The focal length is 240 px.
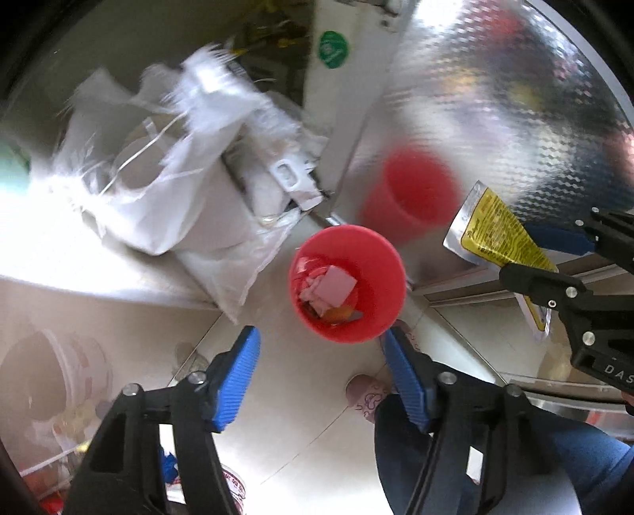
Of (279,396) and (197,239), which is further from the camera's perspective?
(279,396)

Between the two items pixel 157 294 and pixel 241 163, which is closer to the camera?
pixel 157 294

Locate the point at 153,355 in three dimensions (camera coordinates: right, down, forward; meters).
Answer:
(-0.490, 0.265, 0.558)

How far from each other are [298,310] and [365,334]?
0.469ft

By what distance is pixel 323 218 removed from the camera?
2.077ft

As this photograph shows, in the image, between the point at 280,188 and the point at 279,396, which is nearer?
the point at 280,188

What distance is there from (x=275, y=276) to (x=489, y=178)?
0.55 meters

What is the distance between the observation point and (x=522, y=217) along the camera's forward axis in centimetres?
21.7

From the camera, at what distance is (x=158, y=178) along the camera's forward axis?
0.13 metres

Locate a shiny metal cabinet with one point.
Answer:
(515, 99)

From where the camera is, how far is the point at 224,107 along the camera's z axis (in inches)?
5.17

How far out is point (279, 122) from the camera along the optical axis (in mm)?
298

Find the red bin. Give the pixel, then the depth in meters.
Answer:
[348,282], 0.622 meters

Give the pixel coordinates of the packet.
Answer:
(499,233)

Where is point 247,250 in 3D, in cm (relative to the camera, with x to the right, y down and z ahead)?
(-15.3, -3.3, 50.0)

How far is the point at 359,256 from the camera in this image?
551 millimetres

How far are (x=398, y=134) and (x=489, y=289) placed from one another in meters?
0.33

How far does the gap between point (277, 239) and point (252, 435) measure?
55.3cm

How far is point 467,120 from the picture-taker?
0.18 meters

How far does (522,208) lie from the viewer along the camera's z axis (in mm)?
208
